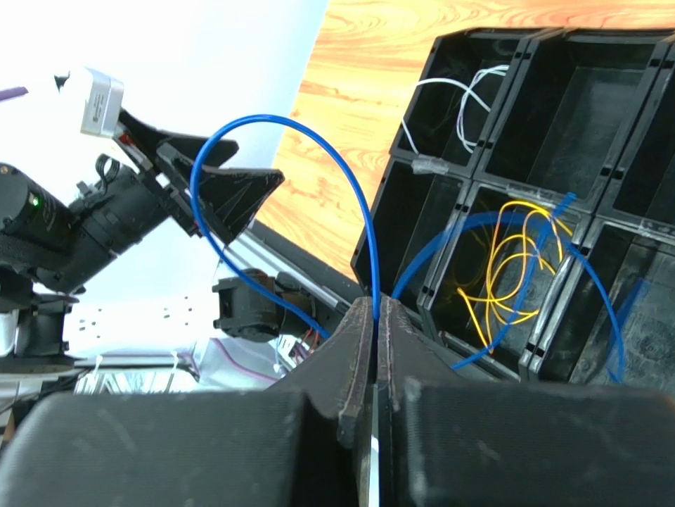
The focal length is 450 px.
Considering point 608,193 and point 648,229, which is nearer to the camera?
point 648,229

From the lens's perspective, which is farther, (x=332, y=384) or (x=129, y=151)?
(x=129, y=151)

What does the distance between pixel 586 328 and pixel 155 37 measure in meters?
0.730

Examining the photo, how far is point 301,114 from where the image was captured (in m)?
0.811

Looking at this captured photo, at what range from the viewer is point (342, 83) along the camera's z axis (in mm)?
734

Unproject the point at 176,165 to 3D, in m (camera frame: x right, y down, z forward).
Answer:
(-0.121, -0.067, 0.354)

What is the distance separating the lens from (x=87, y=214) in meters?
0.377

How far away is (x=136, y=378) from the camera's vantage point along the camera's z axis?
2.931 ft

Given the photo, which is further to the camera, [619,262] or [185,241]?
[185,241]

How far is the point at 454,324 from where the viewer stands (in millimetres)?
481

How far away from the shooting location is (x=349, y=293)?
25.67 inches

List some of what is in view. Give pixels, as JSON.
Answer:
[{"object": "blue cable", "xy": [285, 121]}, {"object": "yellow cable", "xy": [508, 265]}]

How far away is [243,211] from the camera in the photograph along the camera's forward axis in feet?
1.356

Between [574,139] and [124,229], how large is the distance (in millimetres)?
425

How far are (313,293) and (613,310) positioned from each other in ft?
1.385

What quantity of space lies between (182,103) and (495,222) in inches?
22.67

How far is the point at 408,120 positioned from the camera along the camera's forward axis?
501 millimetres

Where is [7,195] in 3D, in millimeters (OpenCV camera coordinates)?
(-214, -38, 311)
